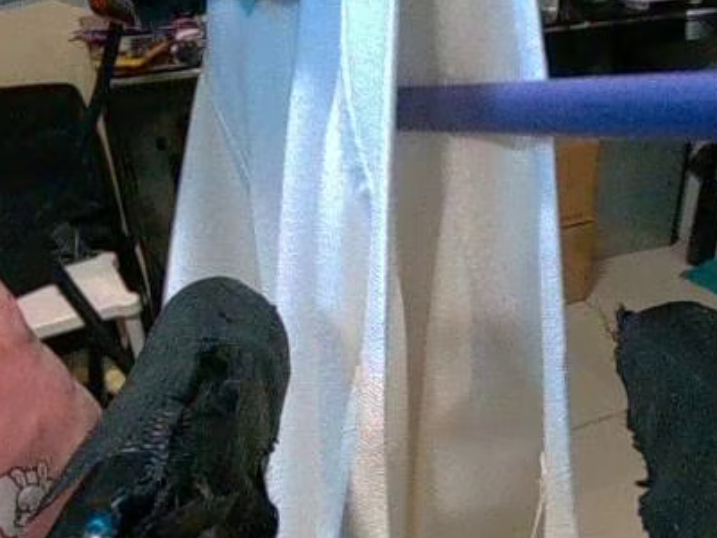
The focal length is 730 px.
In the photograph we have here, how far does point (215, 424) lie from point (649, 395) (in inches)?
2.15

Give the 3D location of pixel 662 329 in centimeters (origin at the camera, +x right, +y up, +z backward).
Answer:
(4.0, -0.8, -9.2)

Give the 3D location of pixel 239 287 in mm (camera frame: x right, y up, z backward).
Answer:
(-16, -3, -100)

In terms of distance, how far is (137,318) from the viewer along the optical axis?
1.40 m

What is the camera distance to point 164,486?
2.51 inches

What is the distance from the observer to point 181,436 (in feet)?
0.23

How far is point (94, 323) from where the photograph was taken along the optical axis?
94.3cm

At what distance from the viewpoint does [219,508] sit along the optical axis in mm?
69

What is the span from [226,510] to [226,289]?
3.5 cm

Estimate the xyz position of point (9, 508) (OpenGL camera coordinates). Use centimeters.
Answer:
(-34.2, -23.5, -72.0)

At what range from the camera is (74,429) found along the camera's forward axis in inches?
31.23

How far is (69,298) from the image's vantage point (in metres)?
0.94

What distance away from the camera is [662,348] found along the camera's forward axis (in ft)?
0.29

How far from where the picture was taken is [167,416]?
71 mm
